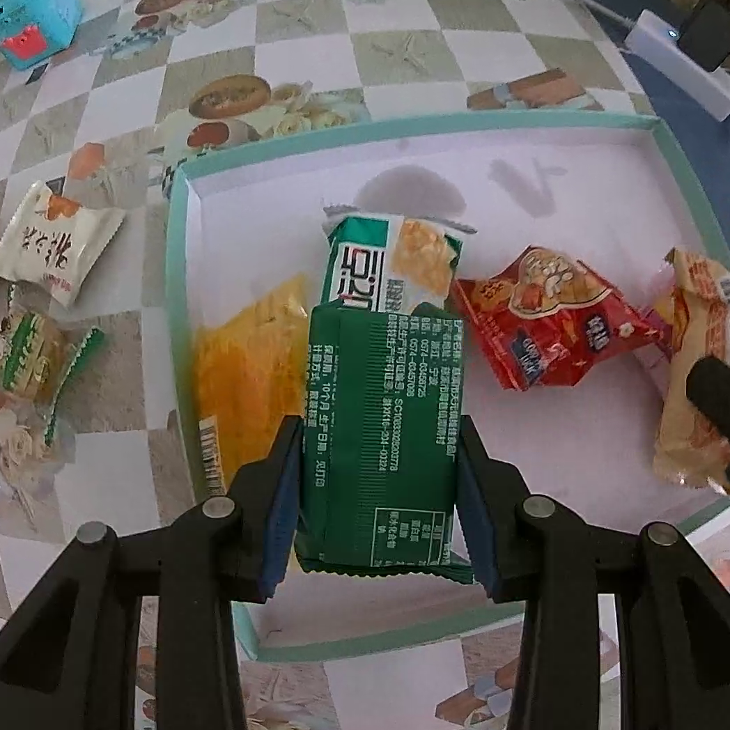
(1) In the wrist camera image, does the yellow packet at [250, 368] need to be moved right or left to be at the green snack packet at [386, 432]?
(A) right (B) left
Solution: (A) right
(2) If the robot picked up the white packet at [53, 243], which horizontal direction would it need to carry it to reach the green-rimmed white tray at [514, 125]?
(A) right (B) left
Solution: (A) right
(3) Holding the camera still, in which sideways direction must the red packet at [549, 319] be moved to be centred in the image?
(A) left (B) right
Solution: (A) left
(4) In the camera image, is the green-and-white packet at [395, 256] up or down from the green snack packet at [386, 432]?
(A) up (B) down
Solution: (A) up
